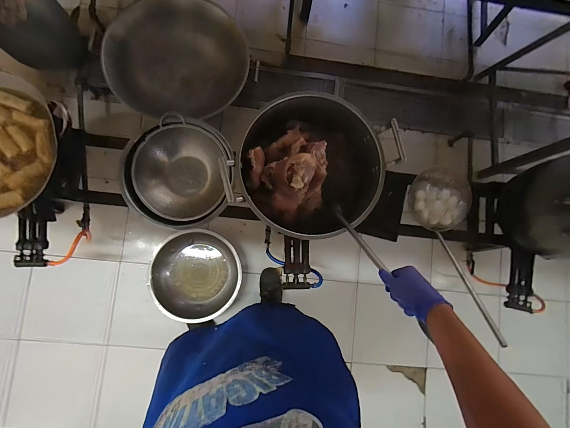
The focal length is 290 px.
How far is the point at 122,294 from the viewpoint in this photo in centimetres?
135.4

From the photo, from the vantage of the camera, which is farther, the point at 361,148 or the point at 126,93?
the point at 126,93

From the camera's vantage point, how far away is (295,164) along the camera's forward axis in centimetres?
76.6

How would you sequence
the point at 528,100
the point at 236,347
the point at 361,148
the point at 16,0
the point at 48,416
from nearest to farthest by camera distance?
1. the point at 236,347
2. the point at 361,148
3. the point at 16,0
4. the point at 48,416
5. the point at 528,100

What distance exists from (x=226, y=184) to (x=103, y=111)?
106.3 centimetres

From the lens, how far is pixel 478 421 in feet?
1.271

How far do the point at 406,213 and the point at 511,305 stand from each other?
54.9cm

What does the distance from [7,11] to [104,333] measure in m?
1.340

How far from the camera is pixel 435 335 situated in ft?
1.548

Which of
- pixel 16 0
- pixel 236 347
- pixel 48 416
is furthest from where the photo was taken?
pixel 48 416

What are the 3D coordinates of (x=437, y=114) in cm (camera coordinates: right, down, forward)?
(81.1, -53.2, 153.0)

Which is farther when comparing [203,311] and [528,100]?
[528,100]

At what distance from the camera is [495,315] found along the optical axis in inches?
56.67

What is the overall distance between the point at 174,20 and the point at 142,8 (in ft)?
0.427

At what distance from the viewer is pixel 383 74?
1.541 metres

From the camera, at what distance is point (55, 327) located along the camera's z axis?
1.304 meters

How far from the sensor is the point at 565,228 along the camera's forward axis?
0.847 m

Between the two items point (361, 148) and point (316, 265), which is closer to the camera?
point (361, 148)

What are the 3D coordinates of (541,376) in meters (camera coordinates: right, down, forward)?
(1.338, 0.849, 1.500)

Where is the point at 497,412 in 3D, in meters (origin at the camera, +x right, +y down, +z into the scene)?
(0.279, 0.260, 0.377)

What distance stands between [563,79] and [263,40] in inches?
61.55

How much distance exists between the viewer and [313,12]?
1480mm

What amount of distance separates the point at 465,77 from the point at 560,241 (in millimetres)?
1000
